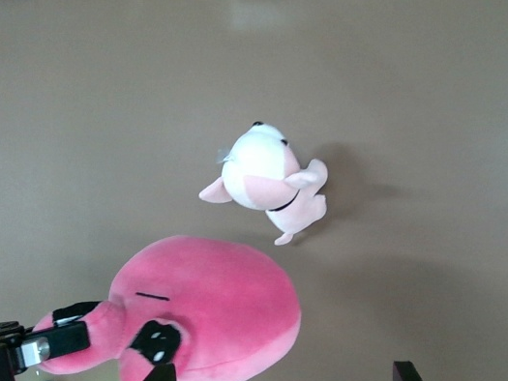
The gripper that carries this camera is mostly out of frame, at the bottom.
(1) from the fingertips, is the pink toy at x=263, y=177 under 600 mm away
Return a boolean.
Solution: True
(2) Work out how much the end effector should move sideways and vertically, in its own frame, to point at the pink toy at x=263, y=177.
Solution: Left by 44 mm, then up by 93 mm
